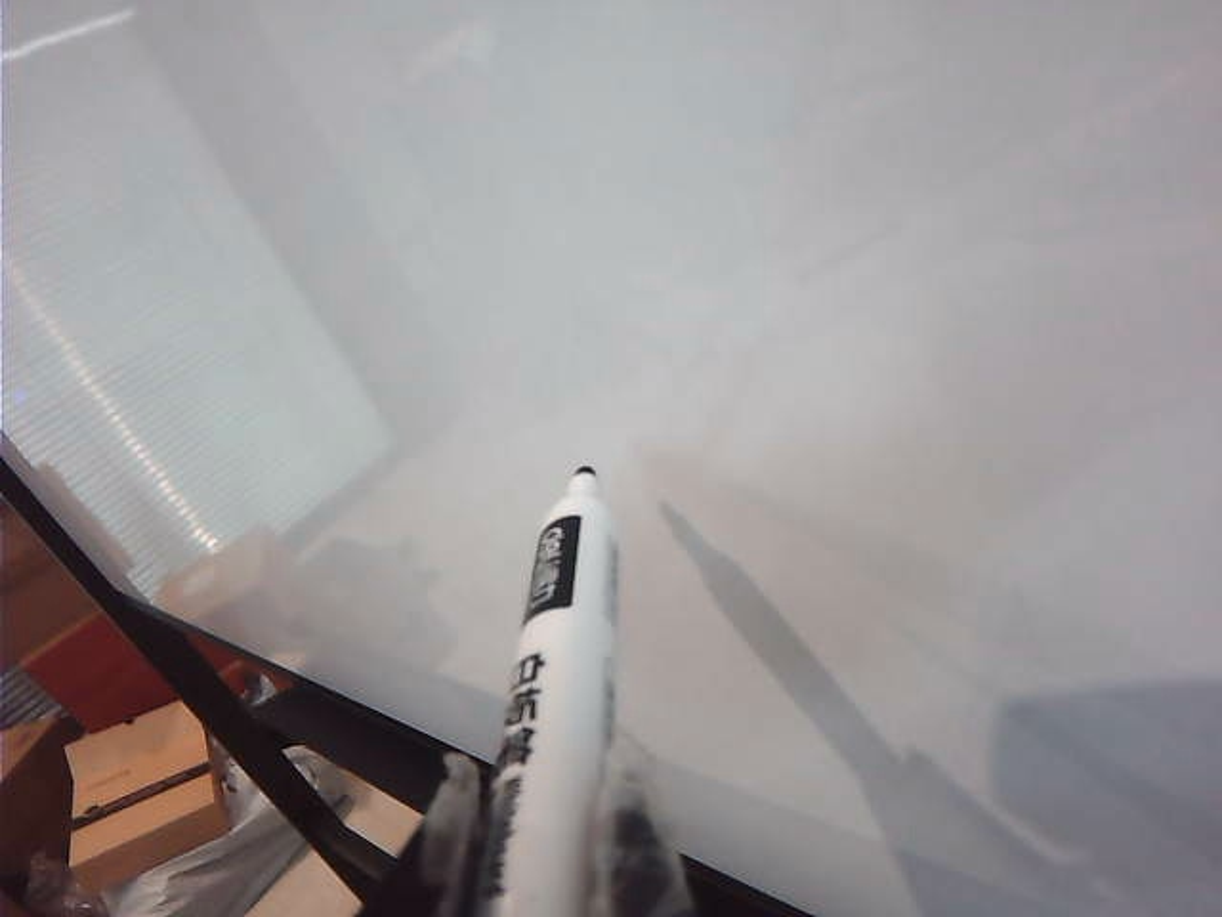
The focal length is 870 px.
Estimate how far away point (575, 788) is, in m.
0.103
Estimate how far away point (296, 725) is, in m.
0.567
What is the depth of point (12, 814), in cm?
143.5
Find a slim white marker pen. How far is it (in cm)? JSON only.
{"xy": [562, 686], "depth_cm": 11.7}
